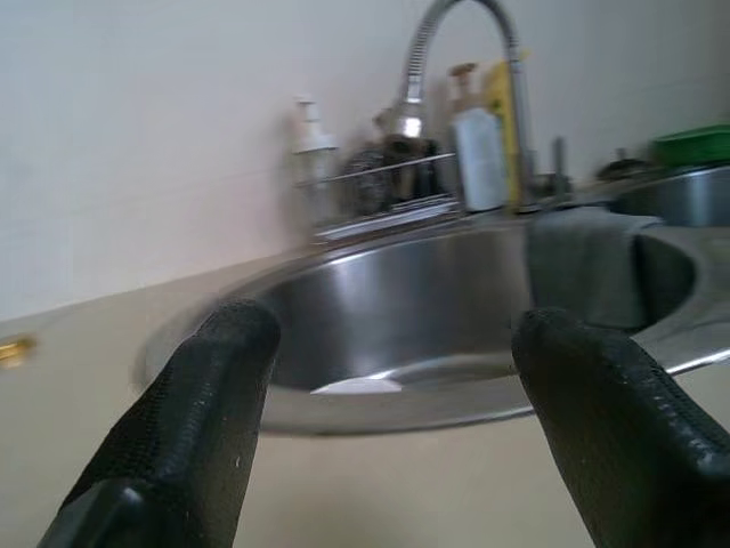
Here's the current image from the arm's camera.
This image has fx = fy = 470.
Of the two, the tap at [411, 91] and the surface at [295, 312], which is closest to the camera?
The tap at [411, 91].
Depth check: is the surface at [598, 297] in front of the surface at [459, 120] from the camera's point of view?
Yes.
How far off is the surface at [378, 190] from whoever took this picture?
584mm.
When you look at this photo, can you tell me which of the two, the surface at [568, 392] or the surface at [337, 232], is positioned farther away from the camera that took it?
The surface at [337, 232].
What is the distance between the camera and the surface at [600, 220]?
447mm.
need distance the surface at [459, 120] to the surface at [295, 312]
327mm.
